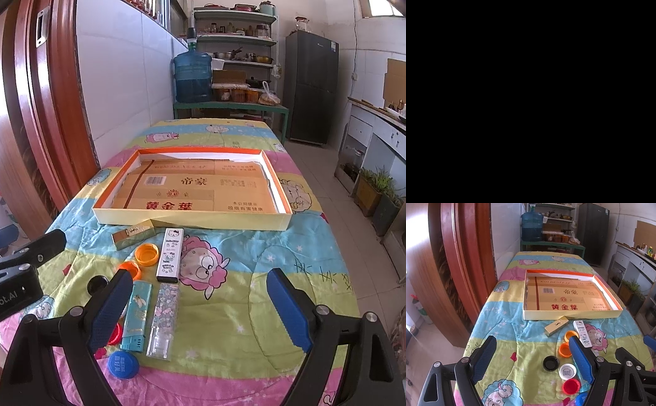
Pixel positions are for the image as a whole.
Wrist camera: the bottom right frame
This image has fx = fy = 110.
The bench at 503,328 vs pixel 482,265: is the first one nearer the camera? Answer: Yep
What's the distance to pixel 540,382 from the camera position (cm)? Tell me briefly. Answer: Seen from the camera, pixel 540,382 lies at a depth of 15.8 cm.
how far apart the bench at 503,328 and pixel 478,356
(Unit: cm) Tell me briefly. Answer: The Euclidean distance from the bench at 503,328 to pixel 478,356 measures 17.5 cm.
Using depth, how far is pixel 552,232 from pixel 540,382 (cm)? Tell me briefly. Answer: The vector from pixel 552,232 to pixel 540,382 has a length of 144.0 cm.
